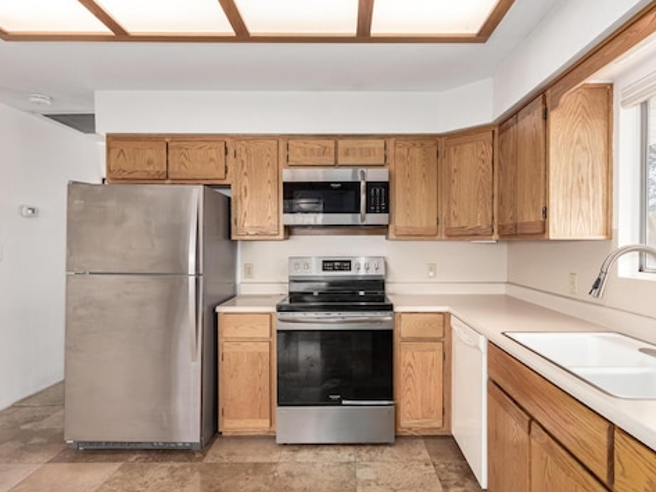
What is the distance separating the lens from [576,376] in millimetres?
1298

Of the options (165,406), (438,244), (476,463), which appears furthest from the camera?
(438,244)

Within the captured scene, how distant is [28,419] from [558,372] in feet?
11.8

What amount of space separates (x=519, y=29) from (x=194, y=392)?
2729mm

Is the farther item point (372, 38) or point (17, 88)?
point (17, 88)

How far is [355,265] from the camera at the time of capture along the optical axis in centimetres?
329

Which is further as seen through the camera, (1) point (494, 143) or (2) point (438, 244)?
(2) point (438, 244)

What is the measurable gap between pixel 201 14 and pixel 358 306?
1.81m

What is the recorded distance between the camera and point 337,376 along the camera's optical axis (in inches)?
108

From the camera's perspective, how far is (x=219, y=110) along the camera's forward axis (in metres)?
3.11

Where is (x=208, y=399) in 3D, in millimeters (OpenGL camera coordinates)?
(-755, -982, -2780)

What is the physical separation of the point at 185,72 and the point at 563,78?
217cm

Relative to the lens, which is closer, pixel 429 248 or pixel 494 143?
pixel 494 143

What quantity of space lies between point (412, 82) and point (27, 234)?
3.31 m

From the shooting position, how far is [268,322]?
284cm

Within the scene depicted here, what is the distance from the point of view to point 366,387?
108 inches

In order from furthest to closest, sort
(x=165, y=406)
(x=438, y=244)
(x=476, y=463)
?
(x=438, y=244) > (x=165, y=406) > (x=476, y=463)

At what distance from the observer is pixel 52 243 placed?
13.0ft

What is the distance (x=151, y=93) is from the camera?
10.3 ft

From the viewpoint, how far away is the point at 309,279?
3295mm

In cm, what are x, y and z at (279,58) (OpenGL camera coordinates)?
(-28, 108, -253)

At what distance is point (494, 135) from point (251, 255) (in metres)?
1.98

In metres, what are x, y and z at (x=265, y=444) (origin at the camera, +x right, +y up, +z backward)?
(-0.40, -1.28, -2.79)
